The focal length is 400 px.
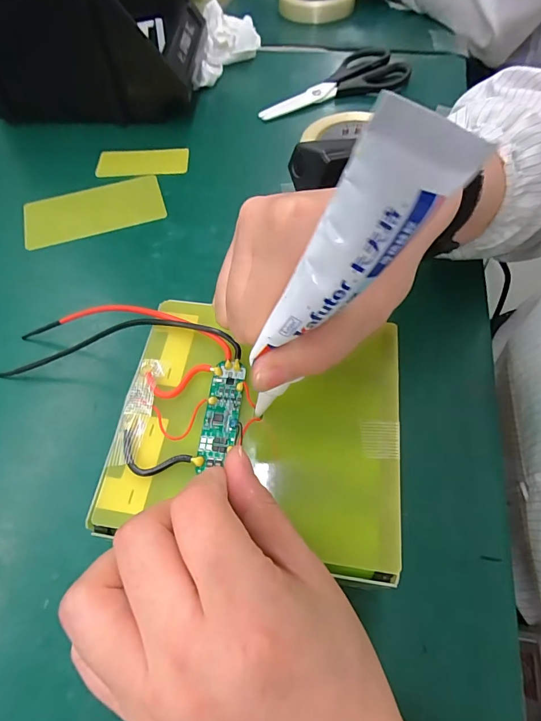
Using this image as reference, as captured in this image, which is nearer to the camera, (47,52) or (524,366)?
(524,366)

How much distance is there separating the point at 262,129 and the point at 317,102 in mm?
74

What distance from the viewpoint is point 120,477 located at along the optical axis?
19.1cm

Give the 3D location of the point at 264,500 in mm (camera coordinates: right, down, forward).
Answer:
(-3, 56, 155)

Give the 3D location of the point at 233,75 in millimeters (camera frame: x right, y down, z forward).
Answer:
(-49, -359, 525)

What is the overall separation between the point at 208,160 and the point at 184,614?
43.3cm

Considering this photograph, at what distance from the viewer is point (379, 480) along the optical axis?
0.624ft

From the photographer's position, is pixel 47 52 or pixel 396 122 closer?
pixel 396 122

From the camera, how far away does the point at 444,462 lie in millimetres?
271

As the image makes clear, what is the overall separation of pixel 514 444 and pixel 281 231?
0.26 m

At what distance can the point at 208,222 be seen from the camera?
0.38 meters

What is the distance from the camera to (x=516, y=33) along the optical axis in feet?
1.88

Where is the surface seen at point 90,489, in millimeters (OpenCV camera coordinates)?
(-121, 87, 258)

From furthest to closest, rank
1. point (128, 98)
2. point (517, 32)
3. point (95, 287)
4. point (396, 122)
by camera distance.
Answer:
1. point (517, 32)
2. point (128, 98)
3. point (95, 287)
4. point (396, 122)

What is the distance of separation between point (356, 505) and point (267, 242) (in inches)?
4.88

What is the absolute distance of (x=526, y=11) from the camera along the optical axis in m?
0.54

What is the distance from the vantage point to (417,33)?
570 mm

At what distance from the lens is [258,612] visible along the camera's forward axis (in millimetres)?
106

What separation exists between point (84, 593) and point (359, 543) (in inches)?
4.51

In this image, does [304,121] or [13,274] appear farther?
[304,121]

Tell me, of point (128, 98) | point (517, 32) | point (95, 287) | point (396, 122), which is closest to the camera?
point (396, 122)

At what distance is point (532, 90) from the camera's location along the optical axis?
0.918 feet

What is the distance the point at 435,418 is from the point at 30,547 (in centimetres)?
28.3
